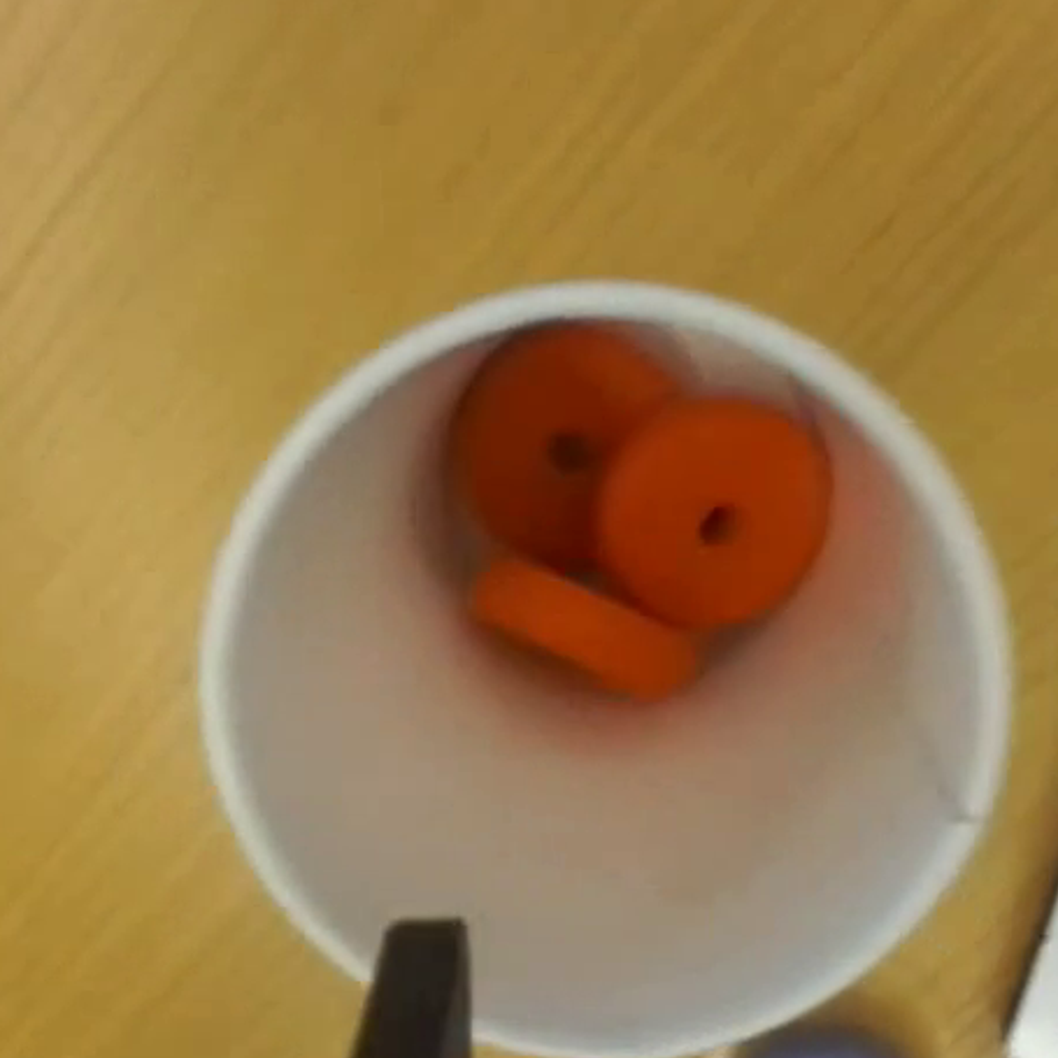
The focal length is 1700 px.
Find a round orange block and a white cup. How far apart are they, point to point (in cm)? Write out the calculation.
Round orange block: at (710, 510), depth ≈ 26.1 cm
White cup: at (689, 852), depth ≈ 23.1 cm
Gap in the image plane ≈ 5.1 cm
Depth gap = 26.1 - 23.1 = 3.0 cm
Straight-line distance = √(gap in the image plane² + depth gap²) = √(5.1² + 3.0²) = 5.9 cm
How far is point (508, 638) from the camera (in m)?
0.28
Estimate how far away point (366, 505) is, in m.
0.23
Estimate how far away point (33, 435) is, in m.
0.28
